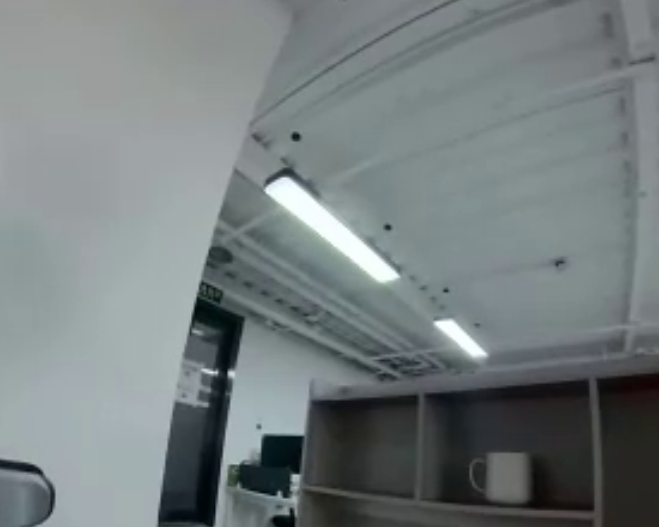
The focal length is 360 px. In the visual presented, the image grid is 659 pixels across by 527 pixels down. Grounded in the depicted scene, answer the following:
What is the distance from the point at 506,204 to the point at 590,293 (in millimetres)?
1631

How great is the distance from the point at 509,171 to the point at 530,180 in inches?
6.91

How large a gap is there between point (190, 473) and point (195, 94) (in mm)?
3510

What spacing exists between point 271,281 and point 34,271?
327.1cm

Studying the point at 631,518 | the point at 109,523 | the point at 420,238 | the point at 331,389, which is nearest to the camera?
the point at 631,518

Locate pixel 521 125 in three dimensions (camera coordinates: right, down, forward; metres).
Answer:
(1.055, -0.830, 1.939)

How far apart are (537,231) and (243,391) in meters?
3.36

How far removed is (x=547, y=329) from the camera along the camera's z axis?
389.6 cm

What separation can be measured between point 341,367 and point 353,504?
433.9 centimetres

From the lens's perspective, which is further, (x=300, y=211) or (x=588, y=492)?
(x=300, y=211)

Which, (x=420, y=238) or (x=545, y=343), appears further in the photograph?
(x=545, y=343)

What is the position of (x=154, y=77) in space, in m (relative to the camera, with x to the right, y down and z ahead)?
(-0.462, -0.516, 0.935)

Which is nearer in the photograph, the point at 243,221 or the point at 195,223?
the point at 195,223

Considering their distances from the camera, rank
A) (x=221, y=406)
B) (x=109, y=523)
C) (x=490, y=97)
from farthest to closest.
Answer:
(x=221, y=406) → (x=490, y=97) → (x=109, y=523)

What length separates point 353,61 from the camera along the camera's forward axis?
71.41 inches

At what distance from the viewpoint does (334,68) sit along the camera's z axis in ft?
6.11

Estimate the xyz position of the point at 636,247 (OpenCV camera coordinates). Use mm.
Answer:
(2276, -255, 2260)

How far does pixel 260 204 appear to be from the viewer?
278.0 cm

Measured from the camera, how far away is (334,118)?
2134 mm

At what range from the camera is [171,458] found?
3093 millimetres

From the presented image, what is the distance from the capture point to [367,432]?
2.716 ft

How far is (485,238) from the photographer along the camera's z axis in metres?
2.81

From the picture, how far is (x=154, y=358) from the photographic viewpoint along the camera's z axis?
2.407ft
